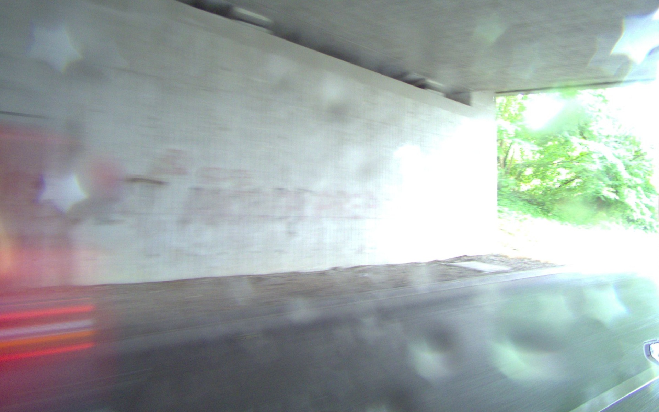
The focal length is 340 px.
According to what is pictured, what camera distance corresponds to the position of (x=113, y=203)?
167 centimetres

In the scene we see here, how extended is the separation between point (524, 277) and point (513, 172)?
1561 cm

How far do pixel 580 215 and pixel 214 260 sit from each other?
17.9 m

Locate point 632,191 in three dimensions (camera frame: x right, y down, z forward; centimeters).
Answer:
(1339, -72, 1508)

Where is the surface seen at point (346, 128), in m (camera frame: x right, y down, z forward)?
(0.34, -1.87, 8.23)

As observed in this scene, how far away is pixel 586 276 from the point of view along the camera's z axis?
7741 millimetres

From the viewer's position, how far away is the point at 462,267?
8.06 meters

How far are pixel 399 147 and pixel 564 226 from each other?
10.6 m

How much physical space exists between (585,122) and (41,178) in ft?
57.2

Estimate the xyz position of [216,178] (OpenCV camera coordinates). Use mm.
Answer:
(-2292, -575, 6703)

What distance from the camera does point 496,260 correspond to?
9228 mm

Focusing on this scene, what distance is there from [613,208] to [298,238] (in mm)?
17692

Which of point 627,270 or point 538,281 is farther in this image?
point 627,270

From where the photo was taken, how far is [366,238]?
859 centimetres

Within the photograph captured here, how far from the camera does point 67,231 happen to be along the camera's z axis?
155 centimetres

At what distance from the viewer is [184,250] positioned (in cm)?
657

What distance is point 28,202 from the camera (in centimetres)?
150

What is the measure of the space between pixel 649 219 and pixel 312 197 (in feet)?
65.8

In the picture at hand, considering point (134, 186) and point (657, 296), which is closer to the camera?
point (134, 186)

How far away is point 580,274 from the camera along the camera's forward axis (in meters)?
7.93

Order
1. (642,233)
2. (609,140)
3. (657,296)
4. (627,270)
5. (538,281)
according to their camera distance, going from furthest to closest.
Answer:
1. (642,233)
2. (609,140)
3. (627,270)
4. (538,281)
5. (657,296)

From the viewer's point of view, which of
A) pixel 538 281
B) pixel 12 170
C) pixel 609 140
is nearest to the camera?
pixel 12 170

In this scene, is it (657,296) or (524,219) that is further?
(524,219)
